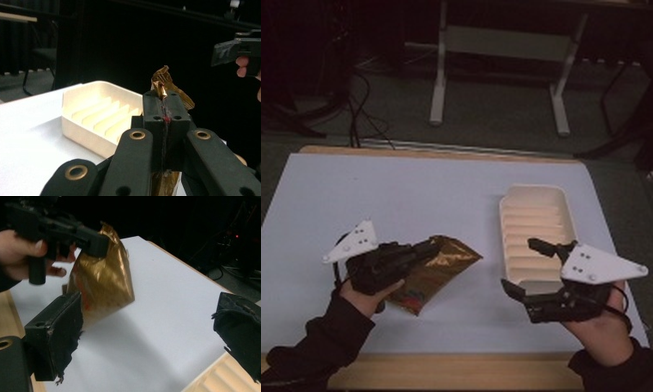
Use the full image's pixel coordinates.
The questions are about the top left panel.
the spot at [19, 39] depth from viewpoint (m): 2.18
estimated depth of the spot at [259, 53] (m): 0.22
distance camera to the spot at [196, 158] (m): 0.06
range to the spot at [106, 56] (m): 1.26
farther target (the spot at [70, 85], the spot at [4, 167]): spot at [70, 85]
